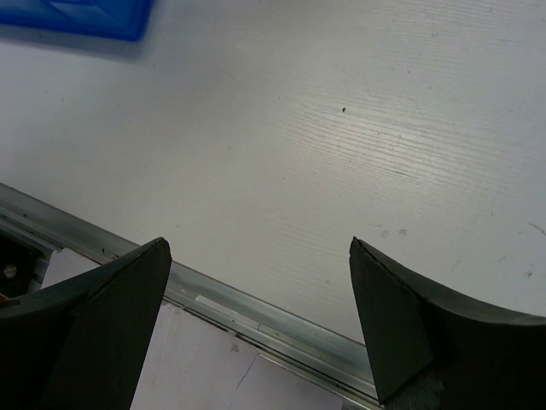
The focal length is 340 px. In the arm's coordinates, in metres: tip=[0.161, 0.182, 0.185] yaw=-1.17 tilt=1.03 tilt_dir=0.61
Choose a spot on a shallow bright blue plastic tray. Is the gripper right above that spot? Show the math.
Shallow bright blue plastic tray: at (116, 19)
Where the gripper would land: (326, 247)
Offset right in the picture ≈ -0.217 m
Offset up in the picture ≈ 0.244 m
Picture right, in the arm's axes = (cos(yaw), sin(yaw)) = (cos(-1.17), sin(-1.17)) = (0.390, -0.921)
Picture up, in the arm's axes = (-sin(yaw), cos(yaw)) = (0.921, 0.390)
Move = offset right · picture right + offset up · picture up = -0.217 · (0.390, -0.921) + 0.244 · (0.921, 0.390) = (0.140, 0.295) m
New position = tip + move = (0.161, 0.182) + (0.140, 0.295) = (0.301, 0.477) m
Distance to move = √(0.140² + 0.295²) = 0.327 m
Lined up (within 0.02 m)? 0.327 ≥ 0.02, so no
